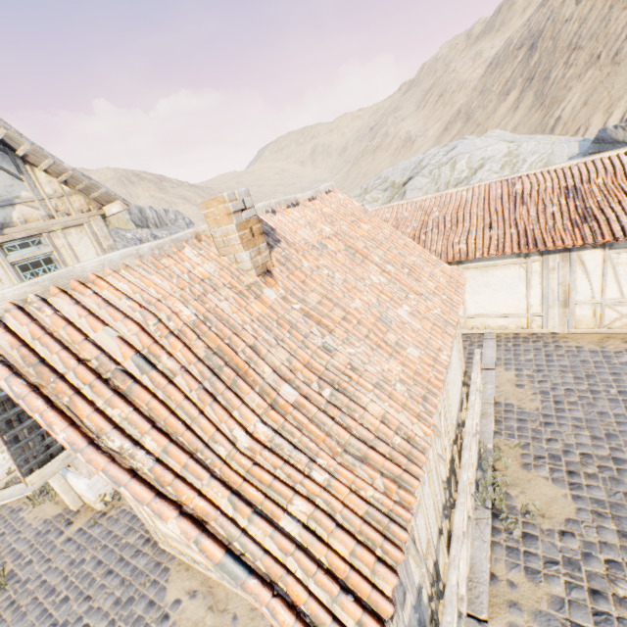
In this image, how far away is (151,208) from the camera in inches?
1895

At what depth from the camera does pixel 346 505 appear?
291 centimetres

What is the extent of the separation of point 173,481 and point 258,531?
2.56ft

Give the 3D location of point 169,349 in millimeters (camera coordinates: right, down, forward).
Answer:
(-1497, 373, 3270)

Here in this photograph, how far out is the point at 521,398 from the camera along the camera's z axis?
25.7ft

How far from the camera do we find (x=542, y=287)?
30.7 feet

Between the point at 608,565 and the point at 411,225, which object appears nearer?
the point at 608,565

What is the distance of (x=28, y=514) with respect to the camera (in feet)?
29.2

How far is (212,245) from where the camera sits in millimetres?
4680

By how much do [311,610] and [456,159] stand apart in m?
24.6

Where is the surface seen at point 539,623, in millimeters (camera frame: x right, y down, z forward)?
(3073, 4219, 4266)

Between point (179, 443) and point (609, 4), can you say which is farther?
point (609, 4)

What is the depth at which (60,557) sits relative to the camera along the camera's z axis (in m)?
7.32

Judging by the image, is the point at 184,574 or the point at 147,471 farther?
the point at 184,574

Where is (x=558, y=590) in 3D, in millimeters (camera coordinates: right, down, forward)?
(3529, 3980, 4508)

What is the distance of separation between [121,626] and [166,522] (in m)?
5.80

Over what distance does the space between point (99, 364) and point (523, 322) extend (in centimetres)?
1131

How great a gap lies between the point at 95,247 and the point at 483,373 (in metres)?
11.3

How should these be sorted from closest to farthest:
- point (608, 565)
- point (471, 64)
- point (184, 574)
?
1. point (608, 565)
2. point (184, 574)
3. point (471, 64)

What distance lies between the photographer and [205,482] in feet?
8.43

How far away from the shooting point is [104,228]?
8711mm

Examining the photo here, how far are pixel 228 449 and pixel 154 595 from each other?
18.8ft

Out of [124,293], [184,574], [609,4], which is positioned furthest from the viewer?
[609,4]
